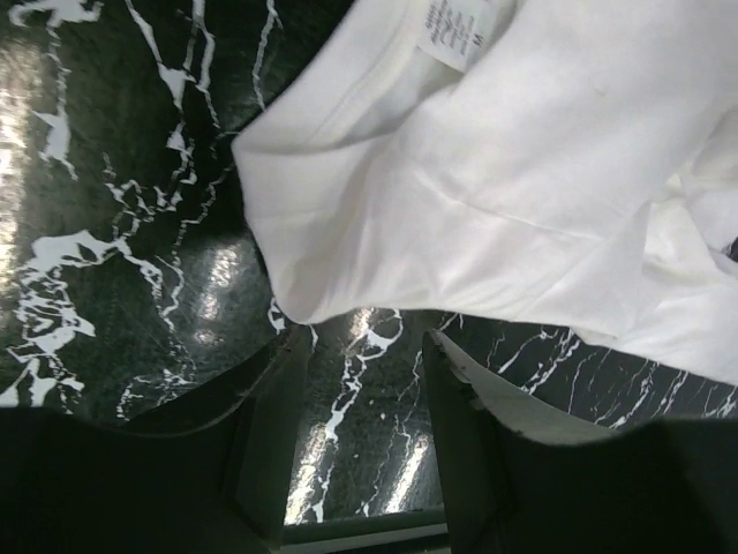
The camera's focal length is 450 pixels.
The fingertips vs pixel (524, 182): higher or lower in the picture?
In the picture, the fingertips appear lower than pixel (524, 182).
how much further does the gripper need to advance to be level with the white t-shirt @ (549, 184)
The along-axis distance from the fingertips to the white t-shirt @ (549, 184) works out to 9.4 centimeters.
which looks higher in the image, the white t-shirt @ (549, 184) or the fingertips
In the image, the white t-shirt @ (549, 184) appears higher than the fingertips.
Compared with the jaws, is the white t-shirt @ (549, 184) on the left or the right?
From the hand's current position, the white t-shirt @ (549, 184) is to the right.
